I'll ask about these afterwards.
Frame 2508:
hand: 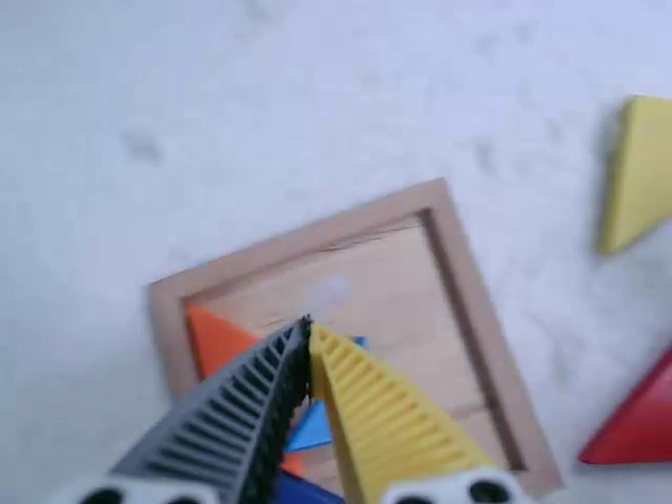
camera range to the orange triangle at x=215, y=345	20.8 cm
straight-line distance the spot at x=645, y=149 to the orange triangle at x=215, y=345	21.0 cm
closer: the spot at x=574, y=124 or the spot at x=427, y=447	the spot at x=427, y=447
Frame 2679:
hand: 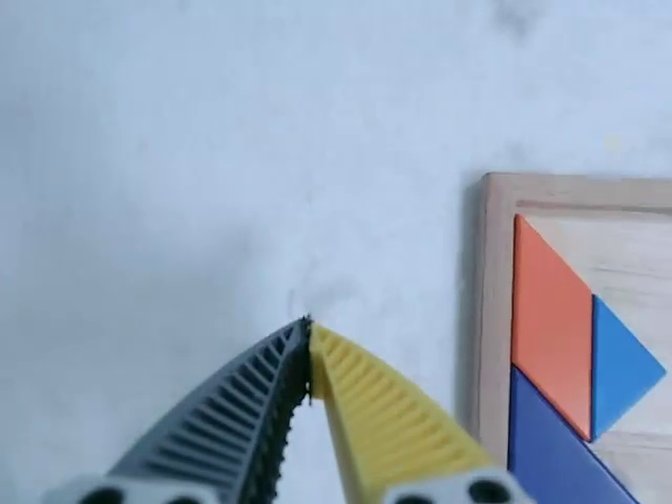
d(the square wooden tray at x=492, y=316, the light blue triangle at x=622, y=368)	4.6 cm
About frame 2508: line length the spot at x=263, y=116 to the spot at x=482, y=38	11.6 cm
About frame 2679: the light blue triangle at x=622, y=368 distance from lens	16.0 cm
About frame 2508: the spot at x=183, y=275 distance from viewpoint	21.4 cm
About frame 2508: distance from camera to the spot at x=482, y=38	23.7 cm
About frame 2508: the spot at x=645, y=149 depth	21.2 cm
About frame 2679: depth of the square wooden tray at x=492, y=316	16.3 cm
